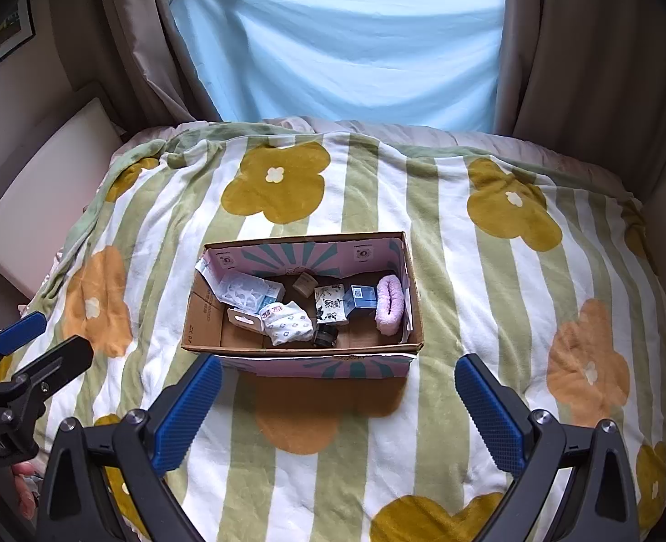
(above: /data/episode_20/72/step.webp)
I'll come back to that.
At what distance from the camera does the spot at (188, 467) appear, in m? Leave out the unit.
0.317
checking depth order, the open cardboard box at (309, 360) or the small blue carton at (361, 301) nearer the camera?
open cardboard box
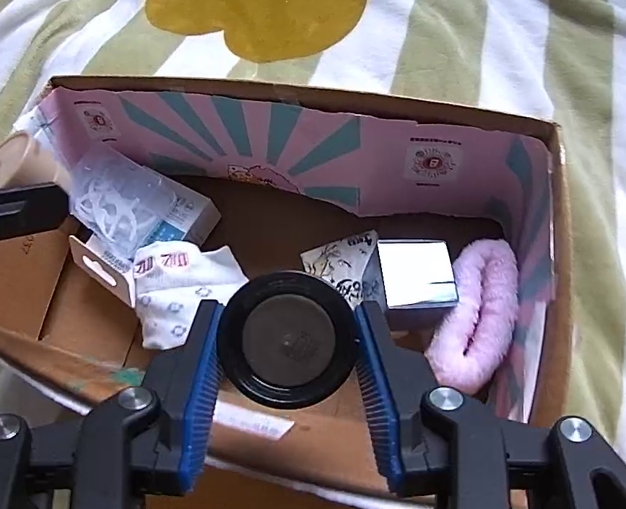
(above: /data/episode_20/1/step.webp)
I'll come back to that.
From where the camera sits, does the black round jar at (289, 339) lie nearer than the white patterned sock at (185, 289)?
yes
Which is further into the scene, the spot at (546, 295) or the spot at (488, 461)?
spot at (546, 295)
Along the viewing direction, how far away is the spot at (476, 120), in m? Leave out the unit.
0.195
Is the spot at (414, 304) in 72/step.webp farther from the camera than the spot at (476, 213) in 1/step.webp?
yes
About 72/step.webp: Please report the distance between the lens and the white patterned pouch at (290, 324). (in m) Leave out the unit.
0.395
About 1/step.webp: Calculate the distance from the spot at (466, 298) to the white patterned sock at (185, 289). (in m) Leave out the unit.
0.146
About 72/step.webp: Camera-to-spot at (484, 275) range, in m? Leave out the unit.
0.453
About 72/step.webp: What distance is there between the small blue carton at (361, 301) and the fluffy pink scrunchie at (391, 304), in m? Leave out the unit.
0.043
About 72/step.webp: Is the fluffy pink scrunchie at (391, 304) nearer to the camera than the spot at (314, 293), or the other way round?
fluffy pink scrunchie at (391, 304)
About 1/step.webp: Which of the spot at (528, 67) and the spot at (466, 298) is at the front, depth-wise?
spot at (466, 298)
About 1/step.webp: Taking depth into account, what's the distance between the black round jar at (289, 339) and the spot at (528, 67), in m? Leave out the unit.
0.350
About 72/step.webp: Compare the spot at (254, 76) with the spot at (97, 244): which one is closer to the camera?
spot at (97, 244)
